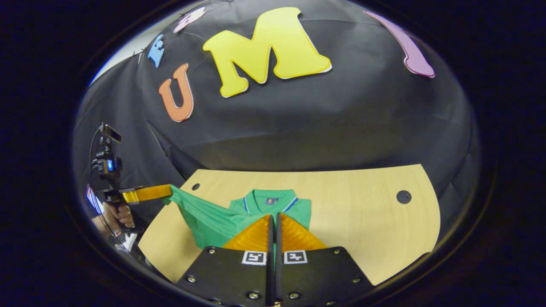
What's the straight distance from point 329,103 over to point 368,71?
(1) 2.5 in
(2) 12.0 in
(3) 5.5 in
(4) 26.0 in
(3) 5.5 in
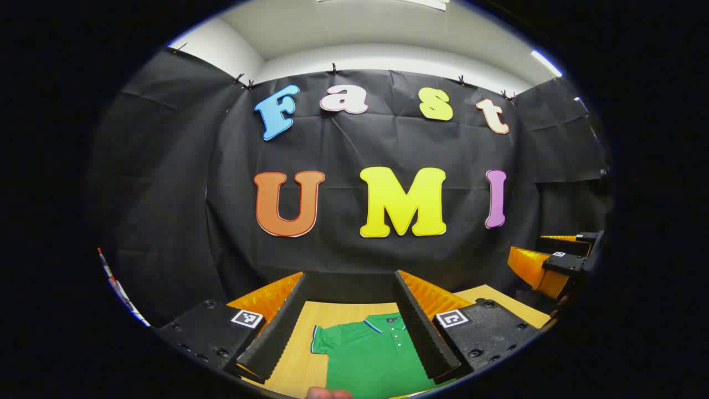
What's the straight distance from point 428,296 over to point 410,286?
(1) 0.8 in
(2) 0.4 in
(1) 0.8 in
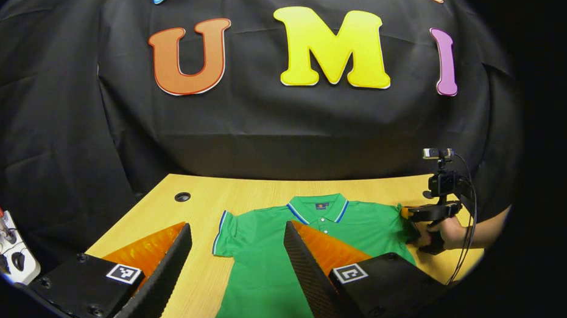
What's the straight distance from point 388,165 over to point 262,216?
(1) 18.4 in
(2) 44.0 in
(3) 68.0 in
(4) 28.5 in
(1) 18.4 in
